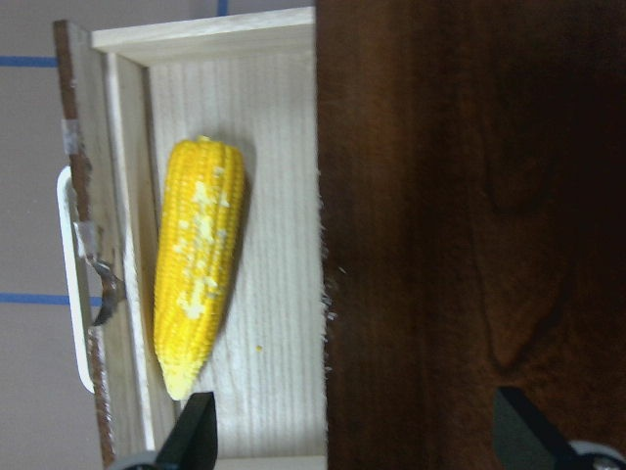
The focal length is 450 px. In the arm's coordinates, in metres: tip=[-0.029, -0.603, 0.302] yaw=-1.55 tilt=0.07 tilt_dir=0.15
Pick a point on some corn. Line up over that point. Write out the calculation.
Corn: pixel (205, 168)
Spot straight below the gripper: (341, 335)
Offset right in the image ≈ -0.083 m
Offset up in the image ≈ 0.097 m
Image right, in the arm's axes = (cos(yaw), sin(yaw)) = (cos(-1.55), sin(-1.55)) = (0.021, -1.000)
Image up, in the arm's axes = (-sin(yaw), cos(yaw)) = (1.000, 0.021)
Move = offset right · image right + offset up · image up = -0.083 · (0.021, -1.000) + 0.097 · (1.000, 0.021) = (0.095, 0.085) m
Goal = tip + move = (-0.029, -0.603) + (0.095, 0.085) = (0.066, -0.518) m
Length of the move = √(0.095² + 0.085²) = 0.127 m
Lined up before moving (within 0.02 m)? 0.127 ≥ 0.02, so no
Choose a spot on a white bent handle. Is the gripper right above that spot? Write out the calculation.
White bent handle: pixel (70, 250)
Spot straight below the gripper: (341, 335)
Offset right in the image ≈ -0.184 m
Offset up in the image ≈ 0.046 m
Image right, in the arm's axes = (cos(yaw), sin(yaw)) = (cos(-1.55), sin(-1.55)) = (0.021, -1.000)
Image up, in the arm's axes = (-sin(yaw), cos(yaw)) = (1.000, 0.021)
Move = offset right · image right + offset up · image up = -0.184 · (0.021, -1.000) + 0.046 · (1.000, 0.021) = (0.042, 0.185) m
Goal = tip + move = (-0.029, -0.603) + (0.042, 0.185) = (0.013, -0.418) m
Length of the move = √(0.042² + 0.185²) = 0.190 m
Lined up (within 0.02 m)? 0.190 ≥ 0.02, so no
